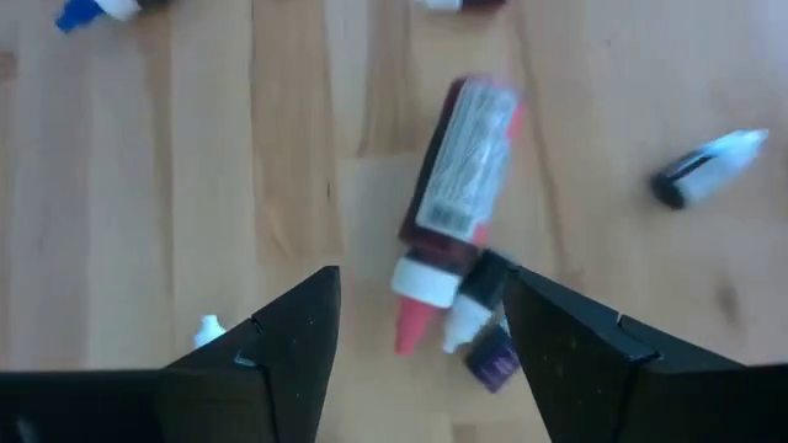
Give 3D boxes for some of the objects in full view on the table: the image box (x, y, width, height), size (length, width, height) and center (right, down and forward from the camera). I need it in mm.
- small black white bottle: [650, 129, 118, 80]; [52, 19, 19]; [140, -24, 177] mm
- white plastic nozzle: [709, 129, 61, 38]; [36, 14, 17]; [157, -35, 178] mm

